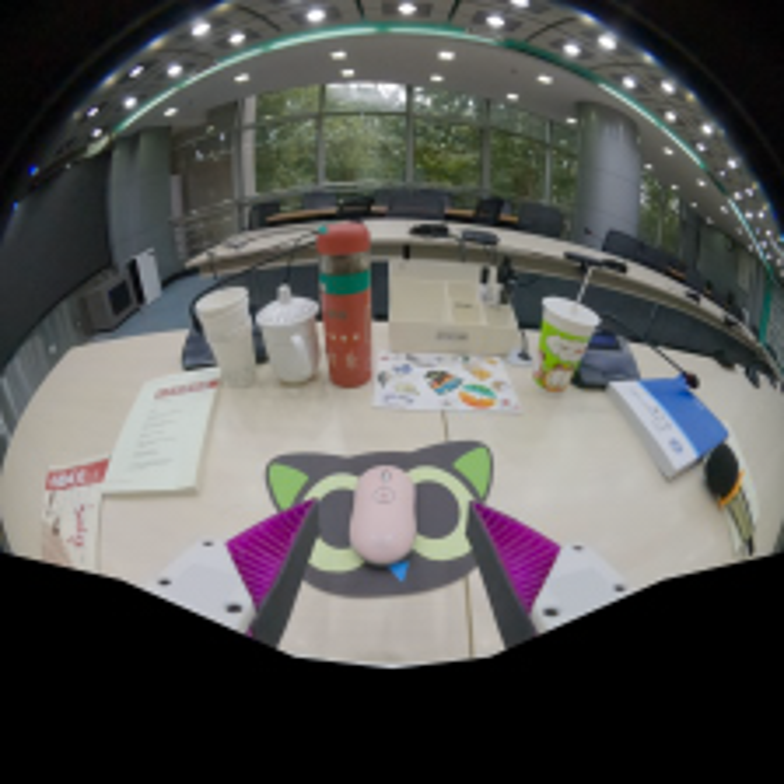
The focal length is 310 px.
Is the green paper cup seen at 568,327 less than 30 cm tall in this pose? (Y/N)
Y
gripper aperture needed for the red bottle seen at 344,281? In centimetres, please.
I'd estimate 5.7 cm.
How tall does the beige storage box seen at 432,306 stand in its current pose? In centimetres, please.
It's 10.8 cm tall.
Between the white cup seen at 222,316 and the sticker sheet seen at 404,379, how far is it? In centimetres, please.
They're about 27.7 cm apart.
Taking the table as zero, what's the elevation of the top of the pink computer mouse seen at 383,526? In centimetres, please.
Its top is 3.8 cm up.
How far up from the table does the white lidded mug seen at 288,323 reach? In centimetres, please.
I'd say 11.9 cm.
